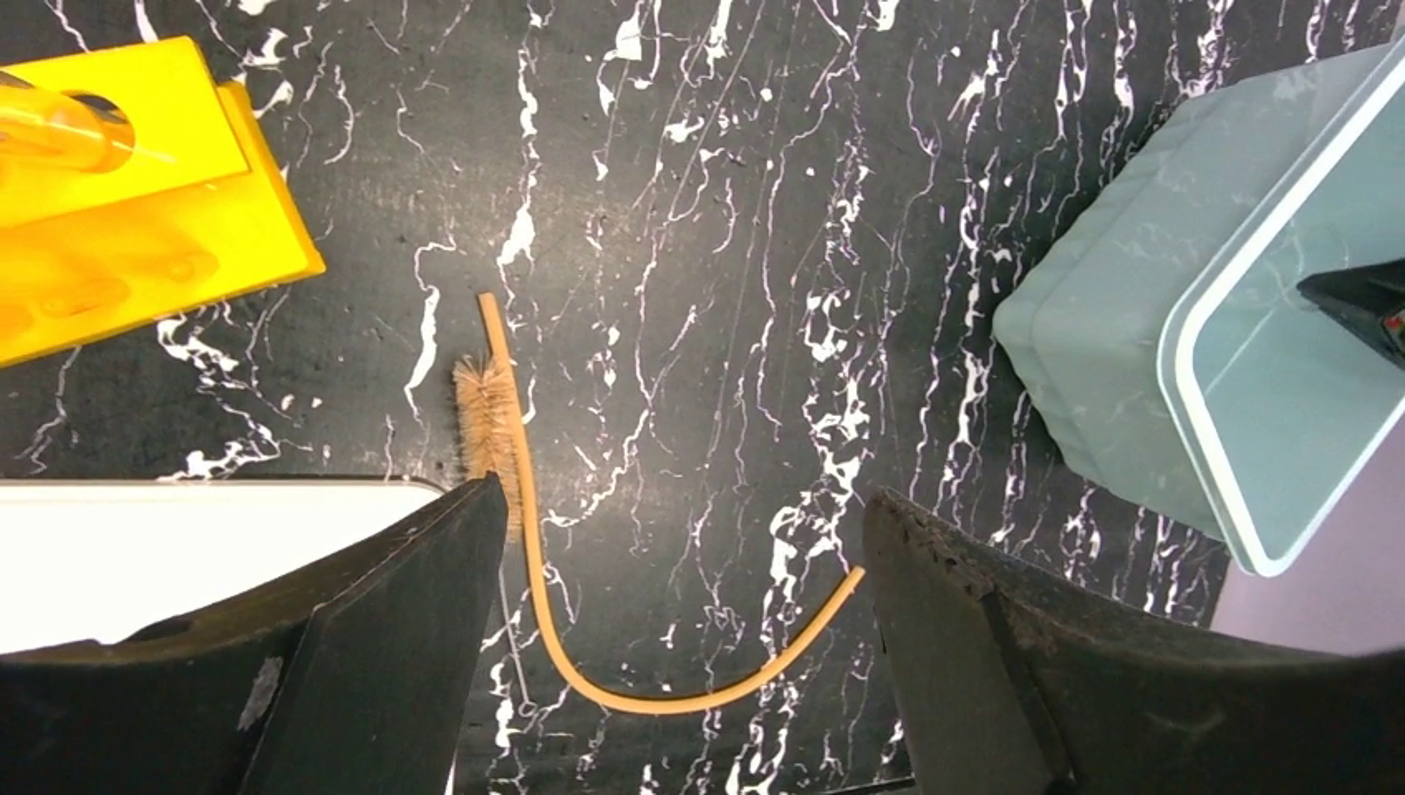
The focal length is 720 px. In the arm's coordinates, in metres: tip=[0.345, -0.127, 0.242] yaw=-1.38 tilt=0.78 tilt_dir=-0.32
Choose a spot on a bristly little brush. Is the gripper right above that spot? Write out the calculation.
Bristly little brush: at (484, 416)
Where the gripper would land: (479, 351)
Error right in the image ≈ -0.002 m
Error up in the image ≈ -0.028 m
Image right, in the arm's axes = (cos(yaw), sin(yaw)) = (cos(-1.38), sin(-1.38)) = (0.190, -0.982)
Image up, in the arm's axes = (-sin(yaw), cos(yaw)) = (0.982, 0.190)
Move = error right × image right + error up × image up = -0.002 × (0.190, -0.982) + (-0.028) × (0.982, 0.190) = (-0.028, -0.003) m
New position = tip + move = (0.345, -0.127) + (-0.028, -0.003) = (0.317, -0.130) m
Distance to move = √((-0.028)² + (-0.003)²) = 0.028 m
Lined up (within 0.02 m)? 0.028 ≥ 0.02, so no
